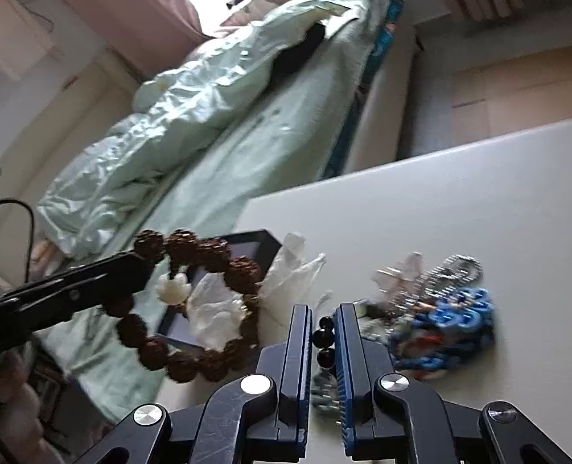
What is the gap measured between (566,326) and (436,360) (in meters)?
0.081

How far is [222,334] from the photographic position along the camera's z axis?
188 millimetres

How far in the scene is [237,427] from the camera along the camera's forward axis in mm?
65

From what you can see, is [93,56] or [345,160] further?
[93,56]

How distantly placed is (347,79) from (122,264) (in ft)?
2.472

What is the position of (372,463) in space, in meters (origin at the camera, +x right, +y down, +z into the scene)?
(0.048, 0.140, 0.172)

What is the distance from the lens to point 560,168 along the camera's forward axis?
19.7cm

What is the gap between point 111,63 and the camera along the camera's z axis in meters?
2.206

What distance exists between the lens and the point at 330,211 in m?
0.354

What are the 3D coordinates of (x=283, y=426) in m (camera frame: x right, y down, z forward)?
(-0.001, 0.042, 0.067)

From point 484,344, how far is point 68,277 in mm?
225

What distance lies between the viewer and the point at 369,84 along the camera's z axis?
87.8 centimetres

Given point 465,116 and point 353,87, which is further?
point 465,116

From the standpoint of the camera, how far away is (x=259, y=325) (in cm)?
18.9

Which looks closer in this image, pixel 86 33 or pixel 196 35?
pixel 196 35

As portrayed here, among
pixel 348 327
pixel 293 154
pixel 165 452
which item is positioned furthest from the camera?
pixel 293 154

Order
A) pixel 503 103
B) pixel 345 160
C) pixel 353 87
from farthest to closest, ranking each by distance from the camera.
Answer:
1. pixel 503 103
2. pixel 353 87
3. pixel 345 160

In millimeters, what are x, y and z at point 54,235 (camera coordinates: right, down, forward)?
(-982, 17, 1248)

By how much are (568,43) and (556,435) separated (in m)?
1.352

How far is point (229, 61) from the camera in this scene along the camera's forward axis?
3.944 ft

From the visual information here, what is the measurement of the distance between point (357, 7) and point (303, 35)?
1.061 ft

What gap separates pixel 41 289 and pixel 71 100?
2.579 metres

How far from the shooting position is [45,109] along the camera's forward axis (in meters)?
1.907
